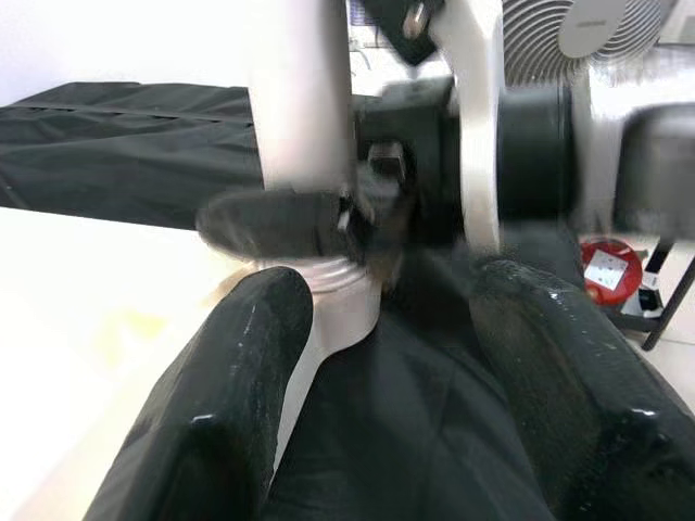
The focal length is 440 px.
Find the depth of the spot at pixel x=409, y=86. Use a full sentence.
Looking through the camera, the spot at pixel x=409, y=86 is about 15.9 centimeters away.

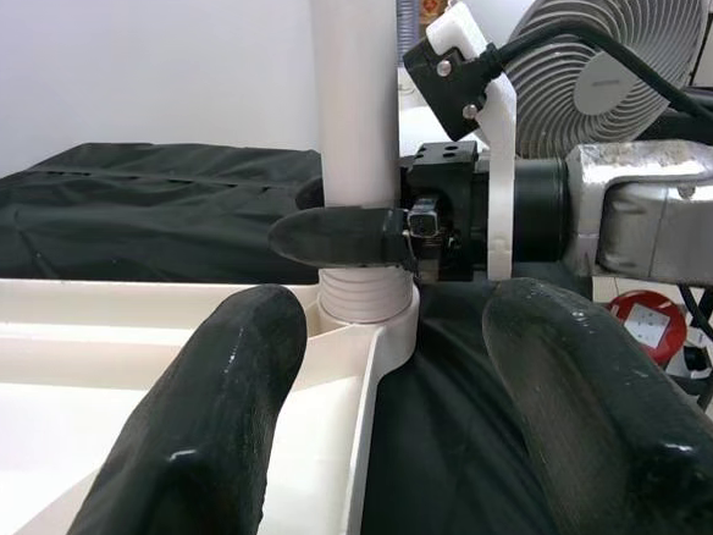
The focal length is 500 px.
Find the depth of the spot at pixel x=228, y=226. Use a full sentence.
Looking through the camera, the spot at pixel x=228, y=226 is about 38.9 centimeters away.

